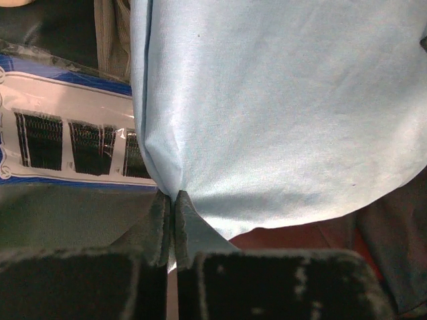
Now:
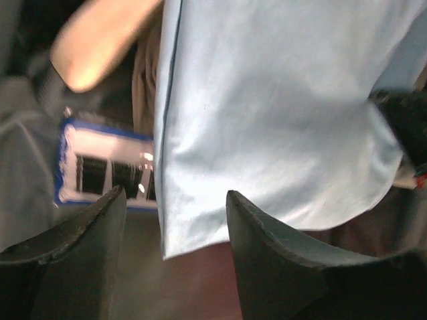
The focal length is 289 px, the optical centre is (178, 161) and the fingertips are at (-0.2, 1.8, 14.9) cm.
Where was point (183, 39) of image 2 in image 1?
out of view
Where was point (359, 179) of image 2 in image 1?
[401, 150]
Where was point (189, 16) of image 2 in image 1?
out of view
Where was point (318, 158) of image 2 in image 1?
[353, 123]
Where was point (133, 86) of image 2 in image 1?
[96, 5]
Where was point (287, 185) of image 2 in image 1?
[307, 162]
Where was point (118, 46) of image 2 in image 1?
out of view
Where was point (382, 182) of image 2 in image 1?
[426, 151]
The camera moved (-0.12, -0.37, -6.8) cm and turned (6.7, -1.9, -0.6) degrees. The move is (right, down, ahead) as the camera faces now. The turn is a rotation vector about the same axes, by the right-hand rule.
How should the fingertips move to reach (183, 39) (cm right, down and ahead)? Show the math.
In image 1: out of view, so can't triangulate
Depth ≈ 17.7 cm
Right of the camera = (x − centre x) × depth ÷ focal length = (183 − 178) × 17.7 ÷ 289 = 0.3 cm
Down from the camera = (y − centre y) × depth ÷ focal length = (39 − 161) × 17.7 ÷ 289 = -7.5 cm
From the fingertips = (right, down, depth) − fingertips = (0.3, -7.5, 17.7) − (-0.2, 1.8, 14.9) = (0.5, -9.3, 2.8) cm
Would the fingertips close on that exact spot? no
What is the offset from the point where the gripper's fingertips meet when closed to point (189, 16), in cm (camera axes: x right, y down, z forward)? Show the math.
In image 1: out of view, so can't triangulate
Depth ≈ 17.5 cm
Right of the camera = (x − centre x) × depth ÷ focal length = (189 − 178) × 17.5 ÷ 289 = 0.7 cm
Down from the camera = (y − centre y) × depth ÷ focal length = (16 − 161) × 17.5 ÷ 289 = -8.8 cm
From the fingertips = (right, down, depth) − fingertips = (0.7, -8.8, 17.5) − (-0.2, 1.8, 14.9) = (0.9, -10.6, 2.6) cm
Would the fingertips close on that exact spot? no
